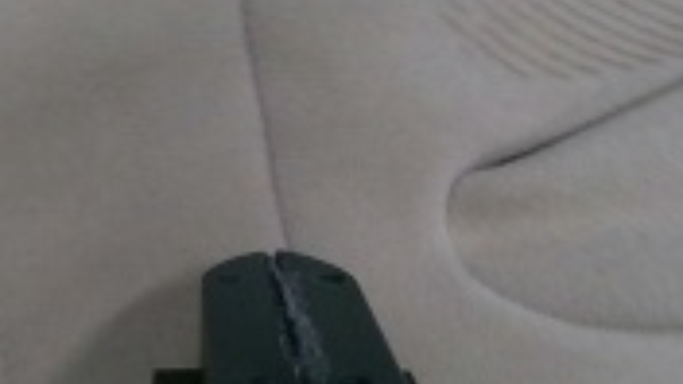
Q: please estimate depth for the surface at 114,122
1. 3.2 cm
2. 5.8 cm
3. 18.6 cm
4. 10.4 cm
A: 4
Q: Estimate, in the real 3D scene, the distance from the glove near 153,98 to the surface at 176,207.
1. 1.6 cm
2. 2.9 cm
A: 1
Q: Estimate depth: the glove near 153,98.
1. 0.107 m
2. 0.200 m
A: 1
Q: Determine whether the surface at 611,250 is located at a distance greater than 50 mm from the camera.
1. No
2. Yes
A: 2
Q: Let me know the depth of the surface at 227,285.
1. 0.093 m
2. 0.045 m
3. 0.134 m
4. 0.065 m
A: 1
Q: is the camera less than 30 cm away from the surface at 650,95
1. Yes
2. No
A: 1
